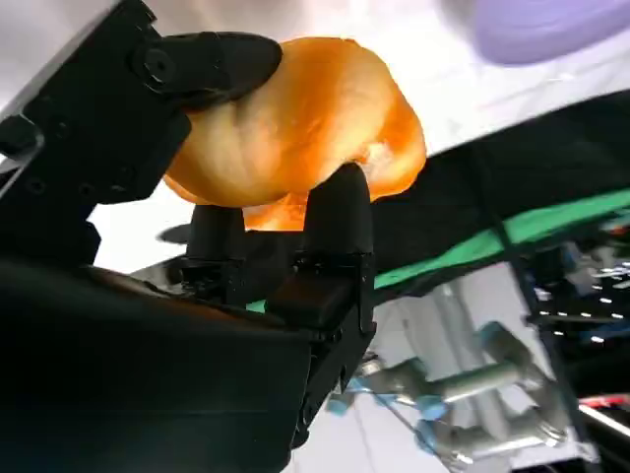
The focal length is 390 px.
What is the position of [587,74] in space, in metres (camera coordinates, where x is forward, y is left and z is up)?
(0.378, -0.269, 0.164)

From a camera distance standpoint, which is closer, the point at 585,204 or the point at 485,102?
the point at 485,102

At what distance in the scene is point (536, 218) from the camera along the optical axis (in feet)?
2.532

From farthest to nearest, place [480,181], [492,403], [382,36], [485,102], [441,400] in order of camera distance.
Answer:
[492,403], [441,400], [480,181], [485,102], [382,36]

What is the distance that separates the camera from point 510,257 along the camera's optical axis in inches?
27.49

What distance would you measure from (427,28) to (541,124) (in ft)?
2.100

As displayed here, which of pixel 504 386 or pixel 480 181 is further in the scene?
pixel 504 386

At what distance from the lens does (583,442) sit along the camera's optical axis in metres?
0.663

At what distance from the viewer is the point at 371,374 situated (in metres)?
1.146

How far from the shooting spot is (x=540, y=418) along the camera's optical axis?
1323 mm

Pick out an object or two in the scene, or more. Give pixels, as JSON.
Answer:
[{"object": "bread", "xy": [296, 138]}]

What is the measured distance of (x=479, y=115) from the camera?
1.271 feet

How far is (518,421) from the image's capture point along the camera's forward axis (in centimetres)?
137.1

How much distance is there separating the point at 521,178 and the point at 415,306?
3.371ft

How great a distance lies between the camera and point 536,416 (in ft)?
4.375

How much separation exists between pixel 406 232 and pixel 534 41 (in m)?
0.549

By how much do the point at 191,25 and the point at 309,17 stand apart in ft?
0.194

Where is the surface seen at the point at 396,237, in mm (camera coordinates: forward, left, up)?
(799, -167, 5)
